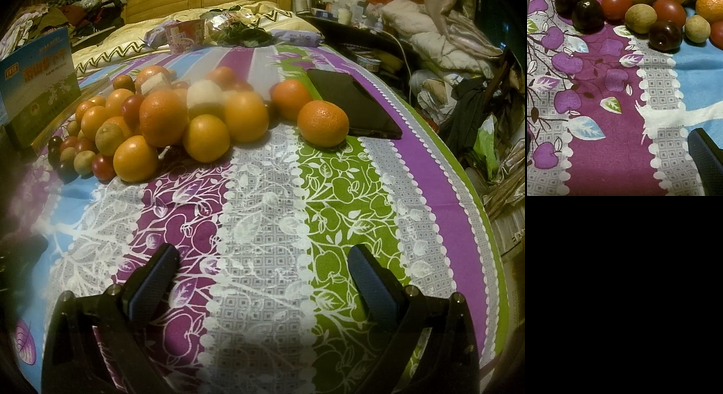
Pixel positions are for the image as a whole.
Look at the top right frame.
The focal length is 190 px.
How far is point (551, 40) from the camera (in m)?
0.14
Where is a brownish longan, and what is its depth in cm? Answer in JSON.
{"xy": [640, 18], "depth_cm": 13.9}
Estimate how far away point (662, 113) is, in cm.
11.1
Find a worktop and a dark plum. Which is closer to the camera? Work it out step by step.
Worktop: pixel (610, 178), depth ≈ 8.3 cm
Dark plum: pixel (665, 36), depth ≈ 13.0 cm
Compare the depths: 8.3 < 13.0
Answer: worktop
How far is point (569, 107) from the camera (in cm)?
11.0
